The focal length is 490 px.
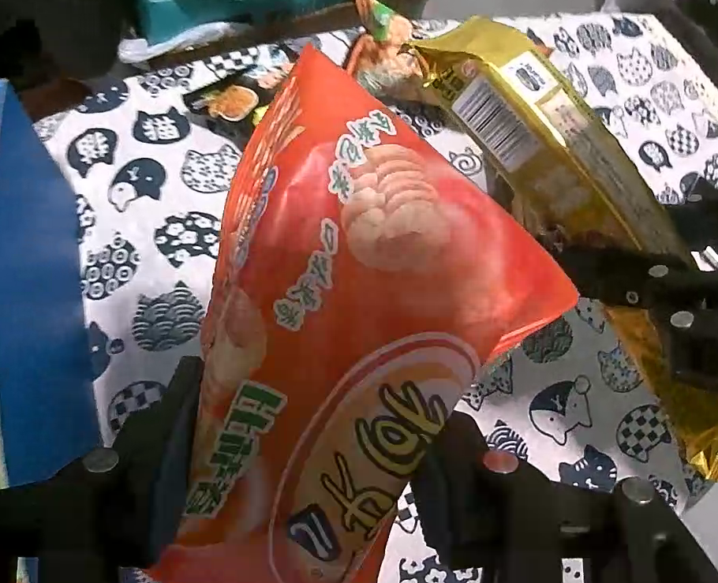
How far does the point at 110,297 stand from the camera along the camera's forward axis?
240mm

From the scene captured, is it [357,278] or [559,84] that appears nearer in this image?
[357,278]

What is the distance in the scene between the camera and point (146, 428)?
0.085 metres

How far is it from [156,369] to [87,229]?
102mm

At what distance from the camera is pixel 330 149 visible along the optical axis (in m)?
0.092

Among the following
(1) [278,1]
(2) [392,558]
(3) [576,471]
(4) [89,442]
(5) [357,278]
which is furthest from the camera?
(1) [278,1]

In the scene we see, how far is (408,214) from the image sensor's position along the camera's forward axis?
3.57 inches

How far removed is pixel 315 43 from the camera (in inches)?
12.58

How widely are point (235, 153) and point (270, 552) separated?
0.838 ft

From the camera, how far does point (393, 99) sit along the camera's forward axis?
0.332 meters

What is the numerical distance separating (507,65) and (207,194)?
193mm

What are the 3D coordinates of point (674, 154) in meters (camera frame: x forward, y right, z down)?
(0.366, 0.297, -0.116)

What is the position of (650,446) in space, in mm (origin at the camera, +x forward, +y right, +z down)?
(250, 183, 99)

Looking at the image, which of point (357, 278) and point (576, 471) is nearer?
point (357, 278)

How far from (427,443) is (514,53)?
13.3 centimetres

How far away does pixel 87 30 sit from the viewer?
32.6 cm

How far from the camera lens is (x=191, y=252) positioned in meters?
0.254

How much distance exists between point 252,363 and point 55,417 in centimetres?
13.1

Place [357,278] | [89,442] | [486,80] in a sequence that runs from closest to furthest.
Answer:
1. [357,278]
2. [486,80]
3. [89,442]

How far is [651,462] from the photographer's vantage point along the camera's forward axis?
0.804 feet

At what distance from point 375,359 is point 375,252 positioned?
20 mm

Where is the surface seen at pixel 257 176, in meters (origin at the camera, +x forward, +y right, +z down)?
(0.102, -0.022, -0.025)

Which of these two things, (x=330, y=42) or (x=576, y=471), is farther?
(x=330, y=42)
